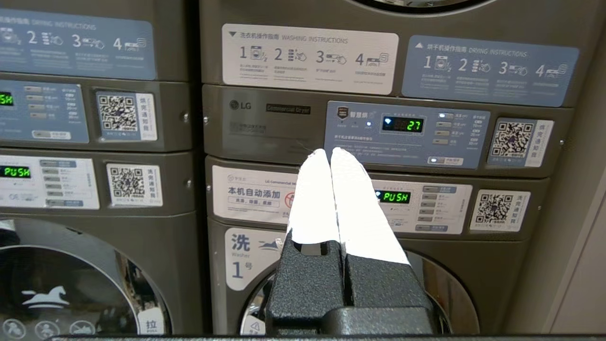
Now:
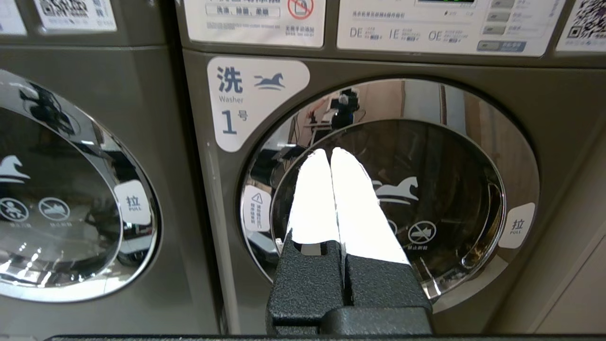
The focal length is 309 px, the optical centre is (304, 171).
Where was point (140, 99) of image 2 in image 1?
[171, 249]
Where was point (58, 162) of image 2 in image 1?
[96, 292]
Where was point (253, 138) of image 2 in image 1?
[255, 282]
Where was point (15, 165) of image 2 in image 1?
[60, 293]
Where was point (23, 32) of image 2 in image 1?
[98, 207]
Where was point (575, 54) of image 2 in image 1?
[483, 232]
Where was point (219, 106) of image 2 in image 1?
[231, 259]
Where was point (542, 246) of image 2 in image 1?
out of view
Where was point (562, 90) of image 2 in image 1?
[480, 254]
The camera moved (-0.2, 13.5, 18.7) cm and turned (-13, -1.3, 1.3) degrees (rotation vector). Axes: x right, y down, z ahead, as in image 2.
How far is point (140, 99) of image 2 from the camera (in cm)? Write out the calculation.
Same point in image 1: (171, 249)
Lens distortion: small
Without the rotation = (171, 249) rotated by (13, 1.3, -1.3) degrees = (184, 180)
Disparity in y = 180 − 99 = 81 px
Pixels from centre = 180 − 171 = 9 px
Depth = (focal length × move down − pixels from centre × move ahead) / disparity = (309 × 13.5 − 9 × 18.7) / 81 = (4171.5 − 168.3) / 81 = 4003.2 / 81 = 49.4 cm
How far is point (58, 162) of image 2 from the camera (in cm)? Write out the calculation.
Same point in image 1: (96, 292)
Lens distortion: small
Without the rotation = (96, 292) rotated by (13, 1.3, -1.3) degrees = (120, 220)
Disparity in x = 120 − 58 = 62 px
Pixels from centre = 120 − 304 = -184 px
Depth = (focal length × move right − pixels from centre × move ahead) / disparity = (309 × (-0.2) − (-184) × 18.7) / 62 = (-61.8 − (-3440.8)) / 62 = 3379 / 62 = 54.5 cm
